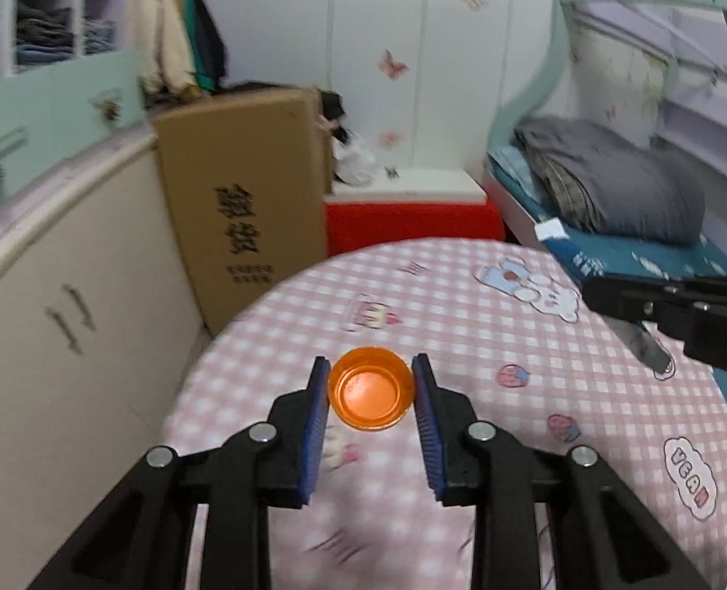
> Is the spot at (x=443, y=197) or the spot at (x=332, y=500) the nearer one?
The spot at (x=332, y=500)
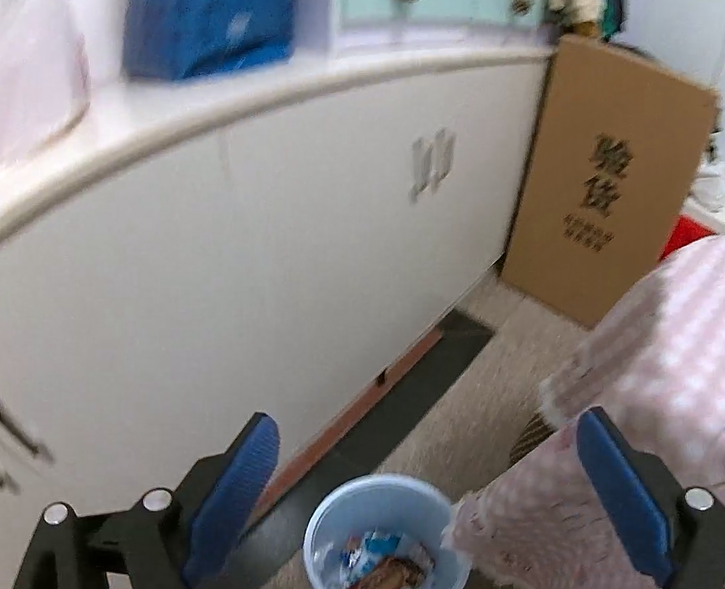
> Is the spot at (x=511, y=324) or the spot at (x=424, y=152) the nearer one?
The spot at (x=424, y=152)
